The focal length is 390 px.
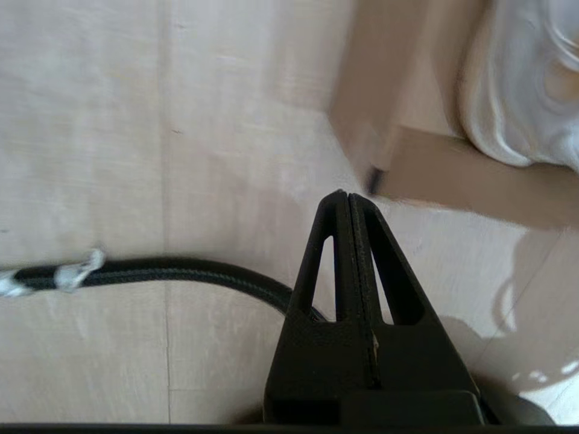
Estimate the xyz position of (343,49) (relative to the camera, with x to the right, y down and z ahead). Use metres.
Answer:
(0.037, -0.117, 0.270)

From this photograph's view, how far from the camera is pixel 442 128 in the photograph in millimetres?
301

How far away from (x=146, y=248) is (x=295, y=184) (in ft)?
0.460

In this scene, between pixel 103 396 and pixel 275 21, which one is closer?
pixel 275 21

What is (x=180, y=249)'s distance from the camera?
0.350 meters

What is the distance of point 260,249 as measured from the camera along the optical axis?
1.178 ft

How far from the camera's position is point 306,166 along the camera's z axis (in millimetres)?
318

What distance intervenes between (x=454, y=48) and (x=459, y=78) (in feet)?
0.071

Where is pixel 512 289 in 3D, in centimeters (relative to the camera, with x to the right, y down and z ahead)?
(25.7, 8.4, 43.4)

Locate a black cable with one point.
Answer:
(107, 276)

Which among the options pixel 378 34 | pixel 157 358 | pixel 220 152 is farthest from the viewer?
pixel 157 358

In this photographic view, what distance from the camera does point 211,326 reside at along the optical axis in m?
0.410

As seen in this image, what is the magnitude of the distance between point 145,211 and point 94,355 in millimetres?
195

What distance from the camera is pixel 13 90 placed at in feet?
0.858

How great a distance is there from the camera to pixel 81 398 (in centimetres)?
45.3

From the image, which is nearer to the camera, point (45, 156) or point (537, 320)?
point (45, 156)

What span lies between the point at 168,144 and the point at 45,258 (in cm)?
15.2

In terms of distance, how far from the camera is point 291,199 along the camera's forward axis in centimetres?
33.3
